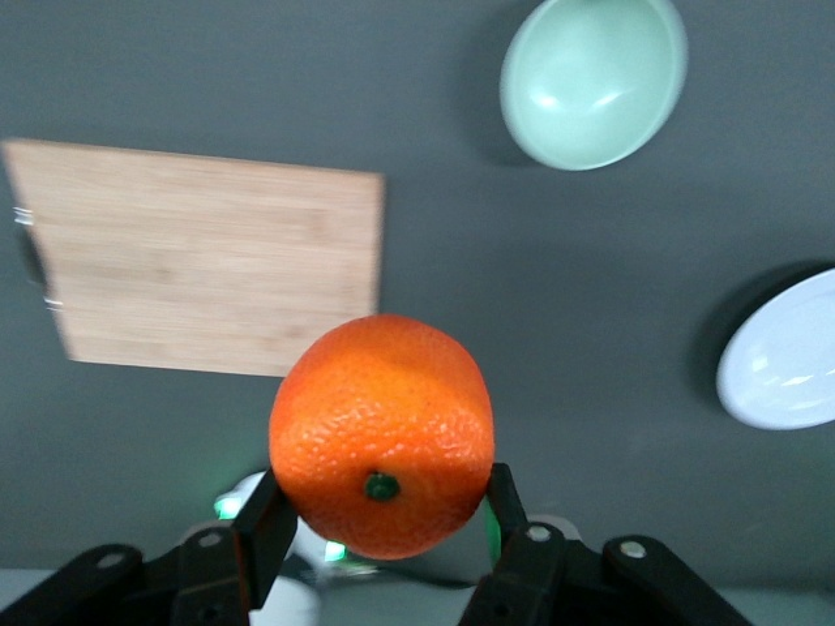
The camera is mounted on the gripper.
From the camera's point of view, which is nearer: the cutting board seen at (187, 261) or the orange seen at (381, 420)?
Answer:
orange
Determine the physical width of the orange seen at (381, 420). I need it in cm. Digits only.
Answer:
6.4
